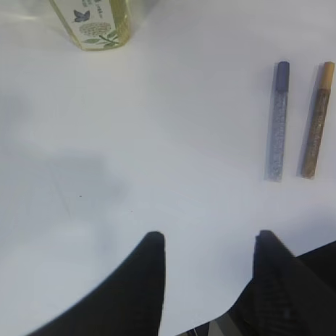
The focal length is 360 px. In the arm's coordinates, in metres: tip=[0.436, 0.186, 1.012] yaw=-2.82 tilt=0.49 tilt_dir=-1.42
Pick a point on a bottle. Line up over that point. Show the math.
Bottle: pixel (95, 21)
Going straight down, the gripper lands at: (185, 219)
Error right in the picture: about -0.084 m
Error up in the picture: about 0.178 m
Picture right, in the arm's axes = (cos(yaw), sin(yaw)) = (cos(-2.82), sin(-2.82)) = (-0.949, -0.316)
Picture up, in the arm's axes = (-sin(yaw), cos(yaw)) = (0.316, -0.949)
Move = error right * picture right + error up * picture up = -0.084 * (-0.949, -0.316) + 0.178 * (0.316, -0.949) = (0.136, -0.142) m
Target = tip + move = (0.436, 0.186) + (0.136, -0.142) = (0.572, 0.044) m
Distance to move = sqrt(0.136^2 + (-0.142)^2) = 0.197 m
Lined up before moving (within 0.02 m)? 0.197 >= 0.02, so no
